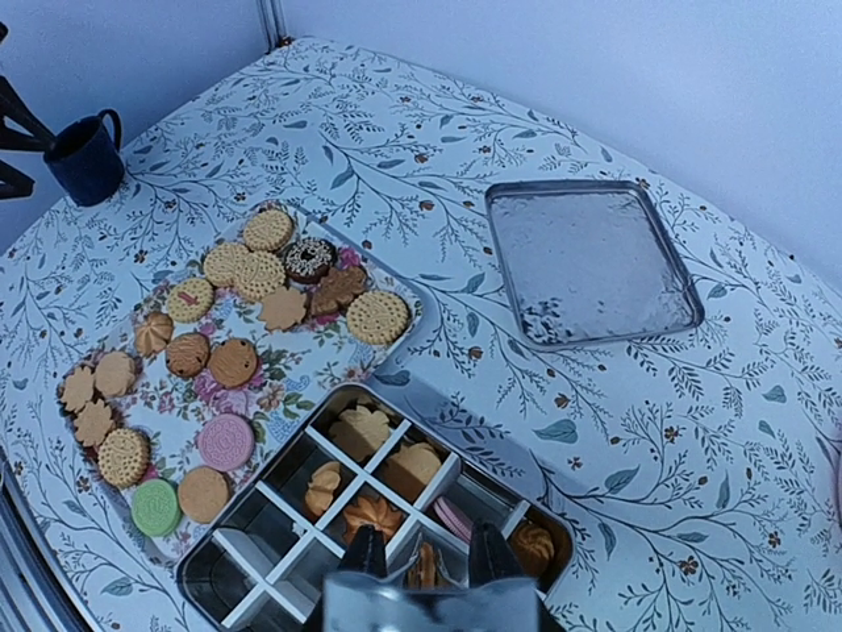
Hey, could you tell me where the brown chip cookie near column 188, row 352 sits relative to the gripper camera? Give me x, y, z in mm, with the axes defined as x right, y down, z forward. (-195, 33, 338)
